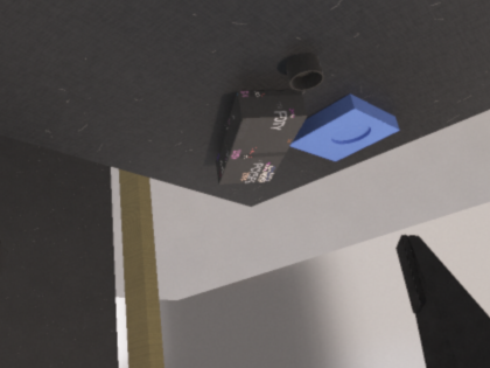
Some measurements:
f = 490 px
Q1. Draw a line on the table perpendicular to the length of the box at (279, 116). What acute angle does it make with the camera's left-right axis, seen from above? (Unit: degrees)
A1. 15°.

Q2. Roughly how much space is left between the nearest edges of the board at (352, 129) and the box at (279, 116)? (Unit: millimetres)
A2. 7 mm.

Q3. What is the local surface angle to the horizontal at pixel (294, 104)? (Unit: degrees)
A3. 90°.

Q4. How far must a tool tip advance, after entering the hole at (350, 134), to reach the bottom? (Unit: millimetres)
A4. 5 mm.

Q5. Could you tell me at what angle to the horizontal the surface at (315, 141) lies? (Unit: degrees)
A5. 0°.

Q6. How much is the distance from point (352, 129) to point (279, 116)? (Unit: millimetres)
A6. 125 mm.

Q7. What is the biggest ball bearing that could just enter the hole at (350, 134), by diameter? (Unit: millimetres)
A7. 45 mm.

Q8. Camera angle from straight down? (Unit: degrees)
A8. 68°.

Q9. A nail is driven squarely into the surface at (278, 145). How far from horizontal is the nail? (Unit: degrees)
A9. 90°.

